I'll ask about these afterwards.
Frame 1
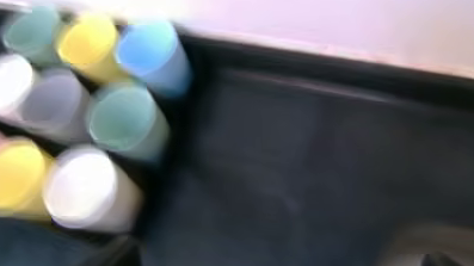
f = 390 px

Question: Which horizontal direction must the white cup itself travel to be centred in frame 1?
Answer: right

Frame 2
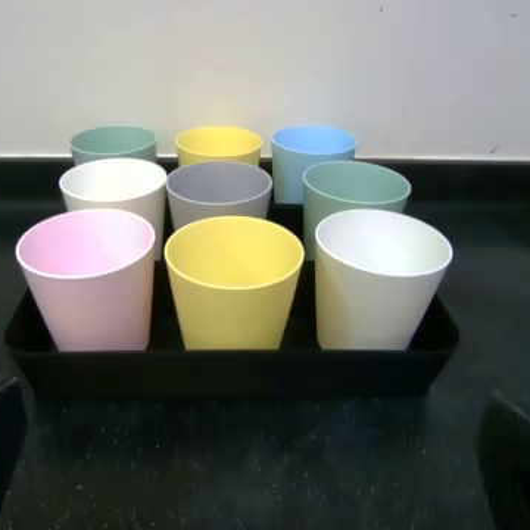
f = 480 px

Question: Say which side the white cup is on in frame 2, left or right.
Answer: right

